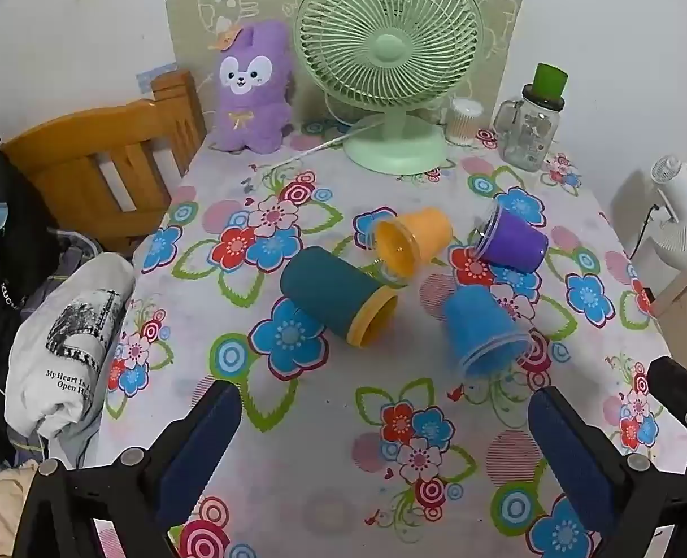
Q: Between point (329, 534) and point (677, 320), which is at greater depth?
A: point (677, 320)
Q: Depth of point (161, 140) from the viewer? [centimetres] Digits only.
A: 61.8
Q: Please give distance of point (329, 534) from point (627, 230). [centimetres] Digits only.
A: 113.6
Q: what is distance of point (245, 504) to the camera
[centimetres] Digits only.
A: 25.8
Q: For this photo, is point (627, 230) or point (340, 548) closer to the camera?
A: point (340, 548)
Q: Give me the range from the camera to point (390, 450). [centimetres] Digits only.
A: 28.6
Q: distance point (677, 320) and point (245, 504)
[centimetres] Digits only.
A: 162.3
